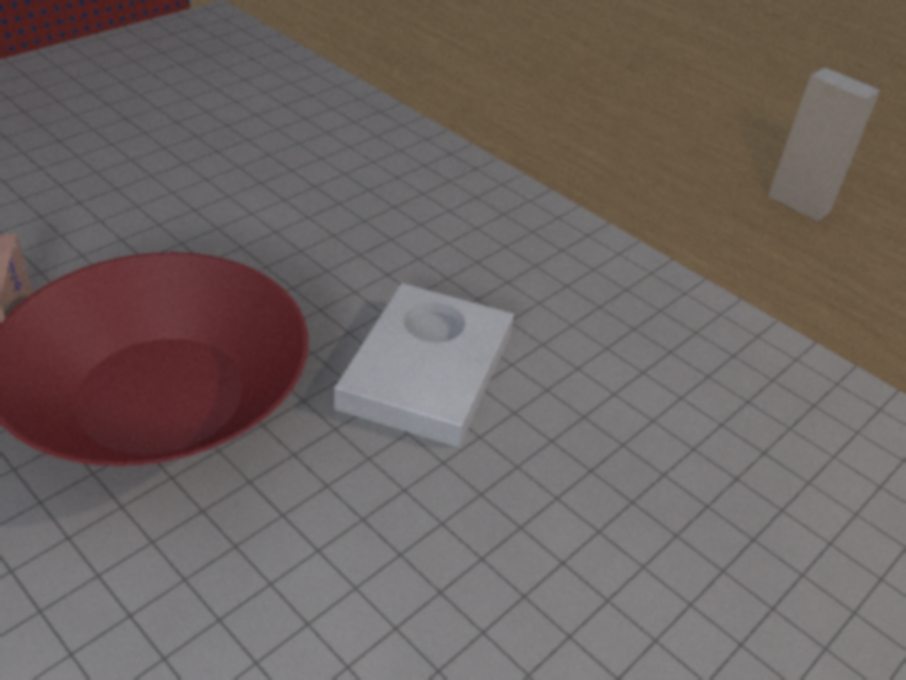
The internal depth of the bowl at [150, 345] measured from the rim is 3 centimetres.
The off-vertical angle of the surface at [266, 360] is 46 deg.
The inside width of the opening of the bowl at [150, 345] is 13 centimetres.
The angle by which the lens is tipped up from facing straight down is 48 deg.
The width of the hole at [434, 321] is 3 centimetres.
